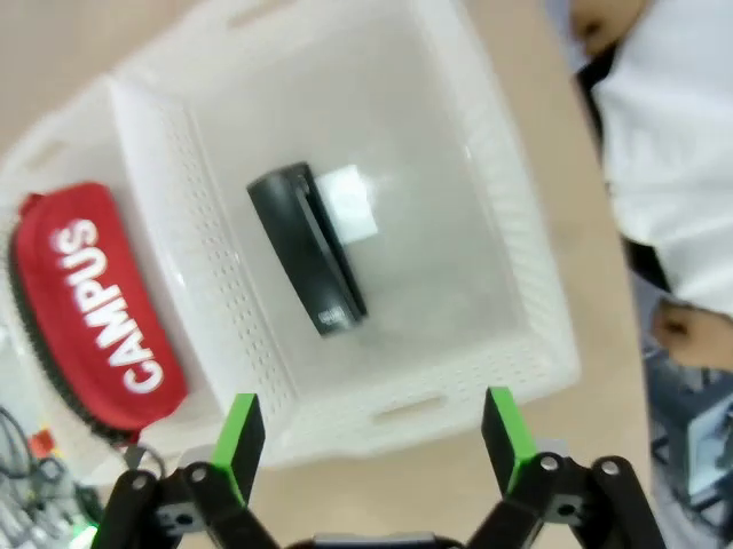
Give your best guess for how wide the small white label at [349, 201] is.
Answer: 33 mm
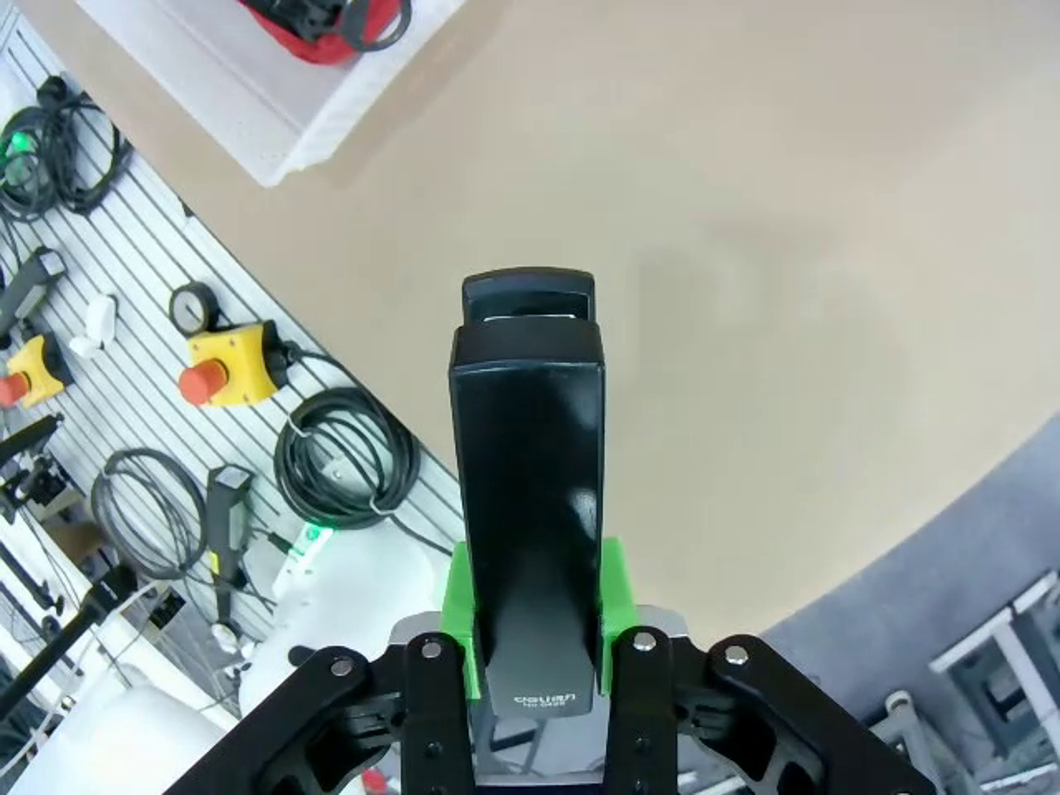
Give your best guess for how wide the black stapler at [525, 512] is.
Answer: 25 mm
